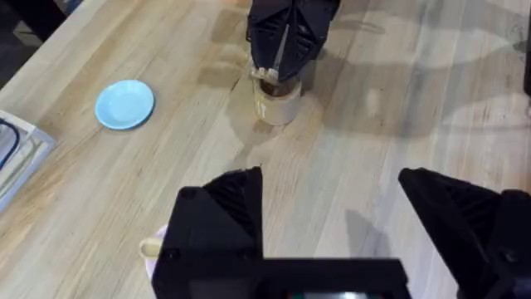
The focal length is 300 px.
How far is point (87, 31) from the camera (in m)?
0.49
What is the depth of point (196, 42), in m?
0.47
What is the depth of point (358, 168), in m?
0.38
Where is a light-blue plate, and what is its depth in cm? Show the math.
Position in the image: (126, 100)
Edge pixels: (95, 104), (153, 104)
Size in the image = 153 − 95 = 58 px
Real size ≈ 8.0 cm
Distance from the camera = focal length × real size / size in the image = 300 × 8.0 / 58 = 41.4 cm
